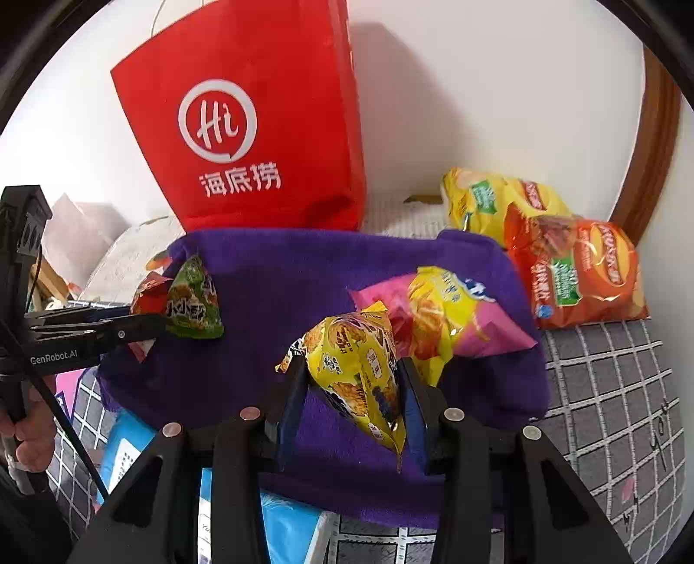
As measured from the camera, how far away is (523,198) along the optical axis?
0.767ft

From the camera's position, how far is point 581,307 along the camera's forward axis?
168 millimetres

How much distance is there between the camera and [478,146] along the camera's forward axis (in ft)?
0.924

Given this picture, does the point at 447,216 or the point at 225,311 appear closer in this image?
the point at 225,311

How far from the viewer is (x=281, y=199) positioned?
0.240 m

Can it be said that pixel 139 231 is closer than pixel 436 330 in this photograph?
No

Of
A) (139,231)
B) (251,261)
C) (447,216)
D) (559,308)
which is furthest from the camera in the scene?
(139,231)

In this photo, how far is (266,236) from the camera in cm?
25.2

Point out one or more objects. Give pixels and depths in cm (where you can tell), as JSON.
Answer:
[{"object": "checked desk", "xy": [607, 382]}, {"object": "red paper bag", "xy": [256, 126], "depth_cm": 17.9}]

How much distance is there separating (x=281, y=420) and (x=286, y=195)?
213 mm

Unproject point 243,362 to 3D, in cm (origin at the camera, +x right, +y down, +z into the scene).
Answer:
(-8.8, 5.4, 19.9)

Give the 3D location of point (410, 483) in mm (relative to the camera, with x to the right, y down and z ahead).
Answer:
(35, 113, 130)

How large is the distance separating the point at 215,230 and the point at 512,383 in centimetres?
31.0

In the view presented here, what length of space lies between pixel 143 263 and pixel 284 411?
385mm

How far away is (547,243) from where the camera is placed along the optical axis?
0.178 m

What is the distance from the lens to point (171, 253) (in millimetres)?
263

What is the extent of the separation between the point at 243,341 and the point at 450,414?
7.18 inches

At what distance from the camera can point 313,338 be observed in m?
0.110
